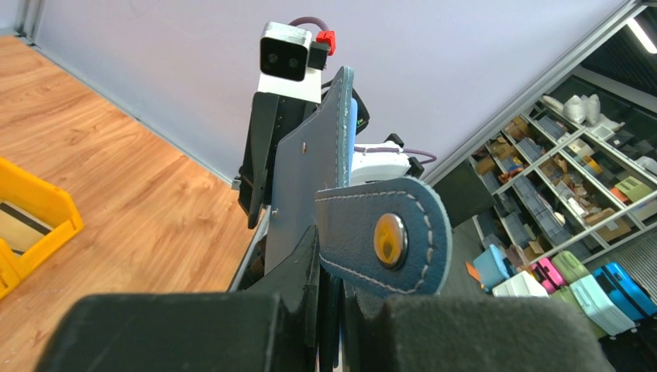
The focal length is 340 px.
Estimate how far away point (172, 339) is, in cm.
3.1
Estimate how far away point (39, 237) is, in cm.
51.7
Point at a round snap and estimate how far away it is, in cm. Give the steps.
Location: (390, 240)
Edge pixels: (390, 213), (390, 268)
Apparent size = 268 - 213 = 55 px
Physical size ~ 1.0 cm
Distance from the camera = focal length * physical size / apparent size = 340 * 1.0 / 55 = 6.2 cm
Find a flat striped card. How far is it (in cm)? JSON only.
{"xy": [17, 223], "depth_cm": 51.2}
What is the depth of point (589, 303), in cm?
334.2
